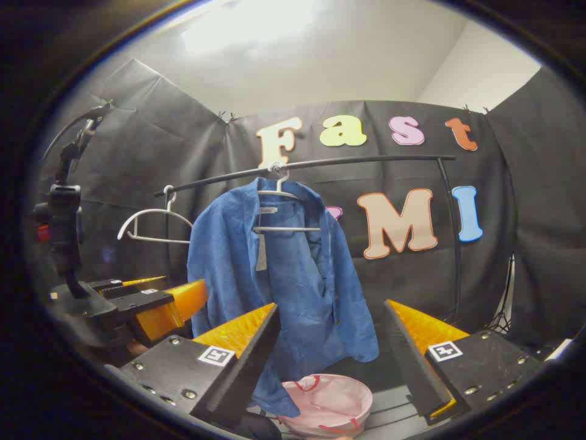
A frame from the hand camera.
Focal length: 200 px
(1) If I'm looking through this camera, how far away is the point at (339,367)? Tell me briefly.
Solution: 662mm.
(2) please estimate depth for the point at (281,183)
Answer in a sentence.
Solution: The point at (281,183) sits about 492mm away.
(3) is the point at (467,143) nearer to camera compared to the point at (249,260)
Answer yes or no.
Solution: No
(4) Please report the distance between the lens and the point at (237,121). Answer in a sentence.
Solution: I'd estimate 1077mm.
(5) What's the camera depth reading for the point at (263,132)? Answer in a sentence.
Solution: It's 1001mm away.
(6) Tell me the distance between the point at (237,121) and the point at (249,260). Tell me briefly.
Solution: roughly 1120mm
